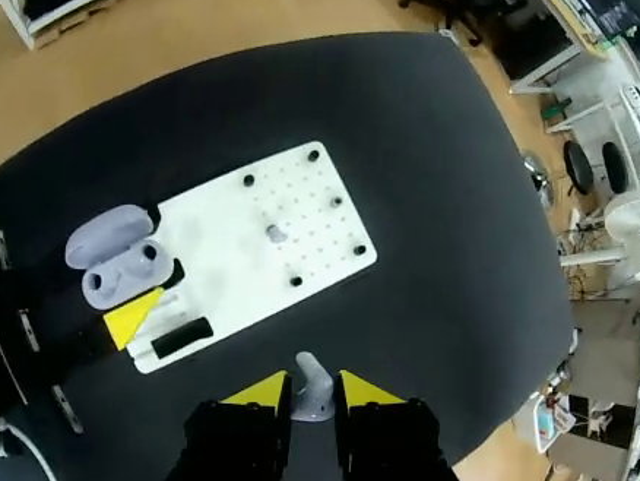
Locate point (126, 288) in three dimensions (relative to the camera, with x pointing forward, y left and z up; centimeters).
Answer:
(12.8, 9.4, -2.2)

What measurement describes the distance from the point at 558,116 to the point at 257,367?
268.3 centimetres

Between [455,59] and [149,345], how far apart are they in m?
0.654

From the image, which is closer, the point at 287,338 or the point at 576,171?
the point at 287,338

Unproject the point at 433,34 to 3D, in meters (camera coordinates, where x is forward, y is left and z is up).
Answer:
(0.470, -0.212, 0.402)

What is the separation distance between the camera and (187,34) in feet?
3.699

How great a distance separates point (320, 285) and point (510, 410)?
39.6 centimetres

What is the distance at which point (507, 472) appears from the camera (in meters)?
1.054

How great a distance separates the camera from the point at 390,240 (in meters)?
0.369

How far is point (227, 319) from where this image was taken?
302mm

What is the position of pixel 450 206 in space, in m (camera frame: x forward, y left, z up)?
(0.402, -0.180, 0.049)

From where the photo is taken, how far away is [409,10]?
1.499 meters

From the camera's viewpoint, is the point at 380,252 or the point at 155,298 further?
the point at 380,252

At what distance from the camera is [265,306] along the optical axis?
0.315 meters

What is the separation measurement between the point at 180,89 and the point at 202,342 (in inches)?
12.14

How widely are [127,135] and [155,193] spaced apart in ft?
0.304

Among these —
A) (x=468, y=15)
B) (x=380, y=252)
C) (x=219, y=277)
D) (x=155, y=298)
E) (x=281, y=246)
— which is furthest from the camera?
(x=468, y=15)

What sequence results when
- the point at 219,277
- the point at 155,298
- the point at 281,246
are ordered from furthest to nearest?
the point at 281,246 > the point at 219,277 > the point at 155,298

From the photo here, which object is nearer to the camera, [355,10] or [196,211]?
[196,211]

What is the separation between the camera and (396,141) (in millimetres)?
396

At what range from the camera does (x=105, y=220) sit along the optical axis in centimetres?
11.8

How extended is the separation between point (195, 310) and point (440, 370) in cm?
31.2

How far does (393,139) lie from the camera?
1.296ft
